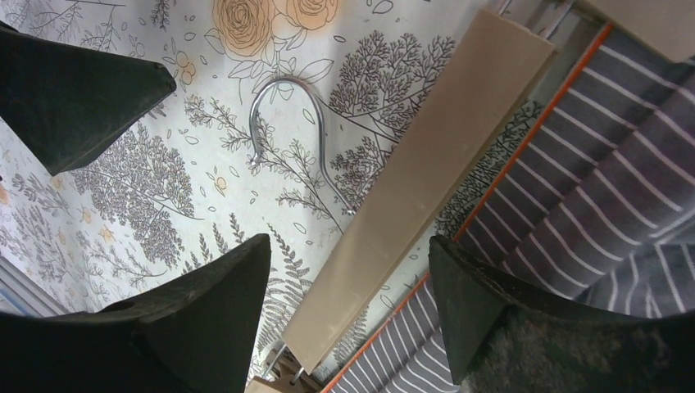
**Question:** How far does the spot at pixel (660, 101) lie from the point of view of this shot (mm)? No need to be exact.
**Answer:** 96

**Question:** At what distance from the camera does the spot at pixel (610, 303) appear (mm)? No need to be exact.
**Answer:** 111

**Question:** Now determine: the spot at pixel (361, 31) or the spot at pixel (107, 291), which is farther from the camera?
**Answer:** spot at pixel (107, 291)

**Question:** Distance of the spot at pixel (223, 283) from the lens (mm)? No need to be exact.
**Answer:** 94

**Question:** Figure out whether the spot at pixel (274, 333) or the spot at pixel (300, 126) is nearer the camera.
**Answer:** spot at pixel (300, 126)

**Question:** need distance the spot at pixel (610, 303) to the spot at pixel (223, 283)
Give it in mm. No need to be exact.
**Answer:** 118

